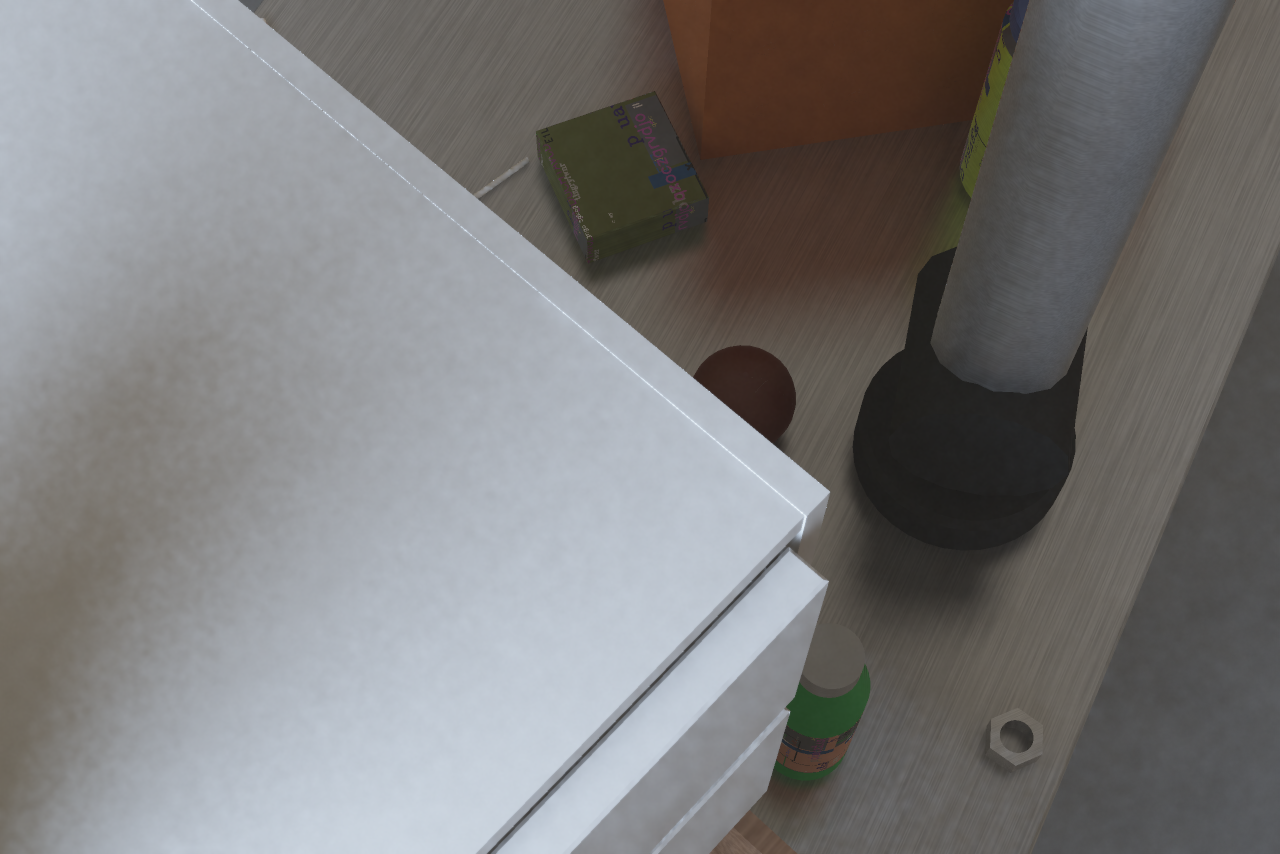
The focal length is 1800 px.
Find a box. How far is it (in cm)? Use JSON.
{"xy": [622, 176], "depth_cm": 101.0}
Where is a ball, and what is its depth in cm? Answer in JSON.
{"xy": [751, 387], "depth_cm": 92.1}
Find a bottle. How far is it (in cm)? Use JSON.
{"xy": [825, 705], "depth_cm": 79.7}
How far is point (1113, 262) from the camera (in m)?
0.747
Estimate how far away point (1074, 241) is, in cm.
70.8
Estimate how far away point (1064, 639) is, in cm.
92.3
